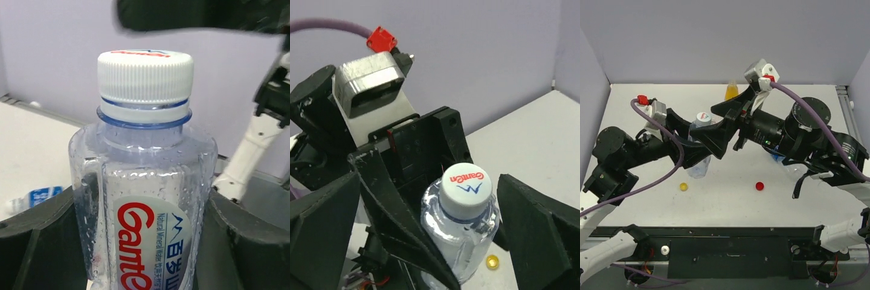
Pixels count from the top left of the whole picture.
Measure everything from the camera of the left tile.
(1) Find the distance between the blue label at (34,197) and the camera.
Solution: ~57.5 cm
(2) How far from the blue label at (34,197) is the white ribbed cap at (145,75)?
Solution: ~57.2 cm
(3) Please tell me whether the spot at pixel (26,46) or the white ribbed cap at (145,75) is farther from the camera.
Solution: the spot at pixel (26,46)
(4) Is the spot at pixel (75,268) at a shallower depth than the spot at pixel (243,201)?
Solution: yes
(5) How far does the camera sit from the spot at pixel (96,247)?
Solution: ~9.7 cm
